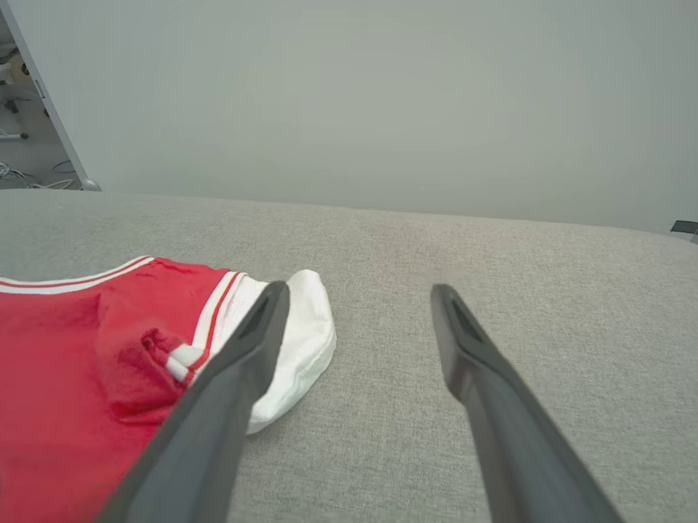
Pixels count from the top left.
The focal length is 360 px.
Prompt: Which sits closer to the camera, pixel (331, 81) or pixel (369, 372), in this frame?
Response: Pixel (369, 372).

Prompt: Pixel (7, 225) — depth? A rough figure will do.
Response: About 16 inches.

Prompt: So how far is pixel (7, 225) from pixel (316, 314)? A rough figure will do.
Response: About 16 inches.

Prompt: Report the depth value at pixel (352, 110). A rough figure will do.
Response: About 22 inches.

